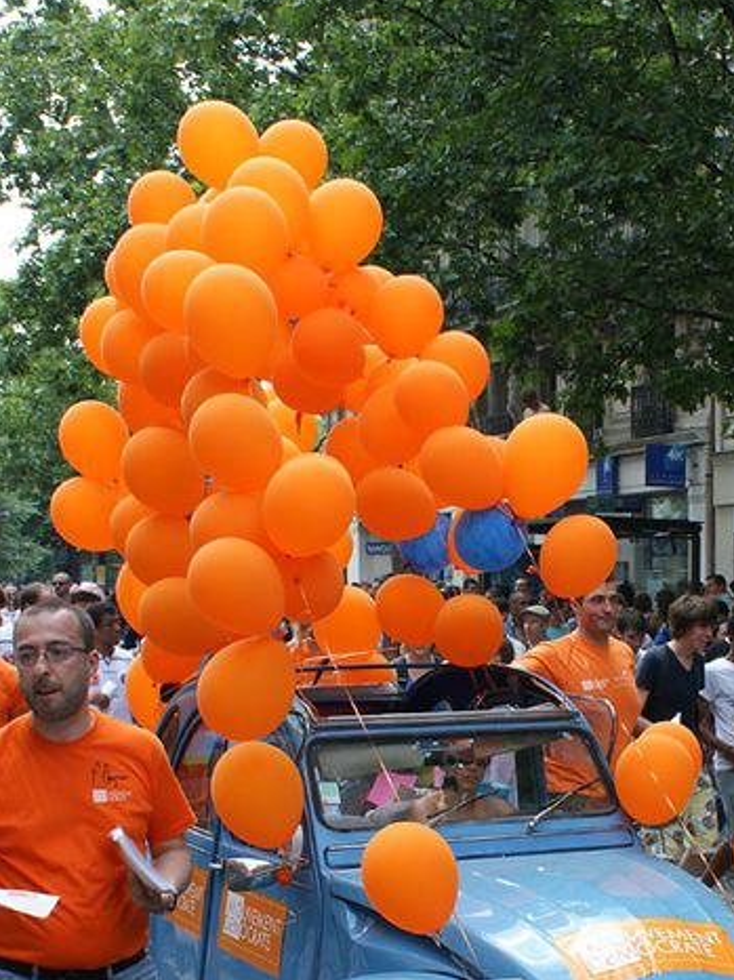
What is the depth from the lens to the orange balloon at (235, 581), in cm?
502.0
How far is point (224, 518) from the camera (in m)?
5.326
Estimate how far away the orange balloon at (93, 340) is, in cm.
655.1
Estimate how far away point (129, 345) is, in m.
6.086
